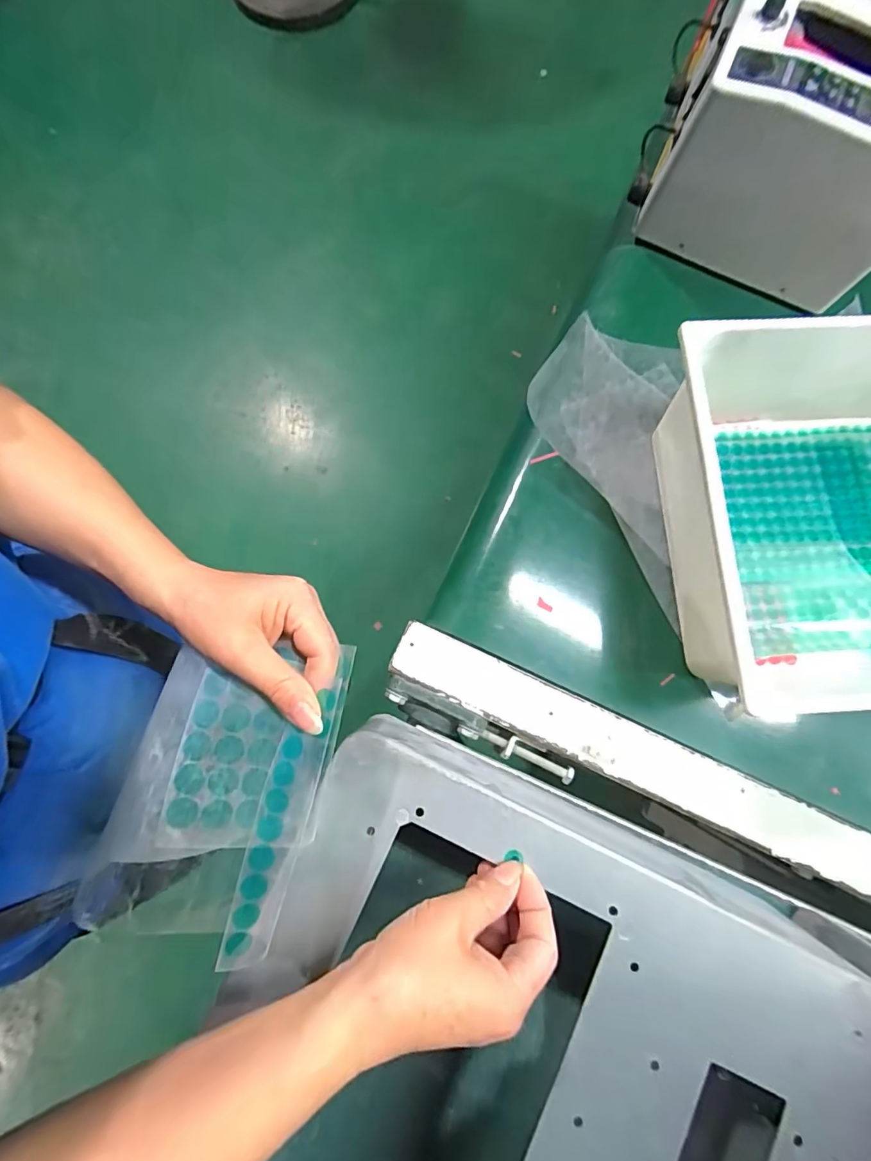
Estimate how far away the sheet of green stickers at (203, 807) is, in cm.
25.3
